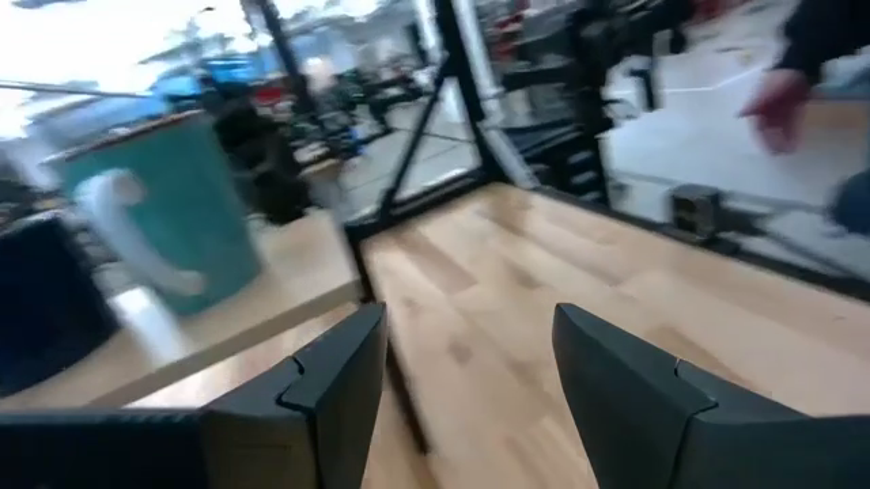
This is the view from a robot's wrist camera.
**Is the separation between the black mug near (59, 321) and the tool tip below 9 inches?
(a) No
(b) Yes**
a

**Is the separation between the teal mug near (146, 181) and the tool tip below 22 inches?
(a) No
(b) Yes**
b

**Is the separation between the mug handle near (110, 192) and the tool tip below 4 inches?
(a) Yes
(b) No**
b

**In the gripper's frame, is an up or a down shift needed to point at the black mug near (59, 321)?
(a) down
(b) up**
a

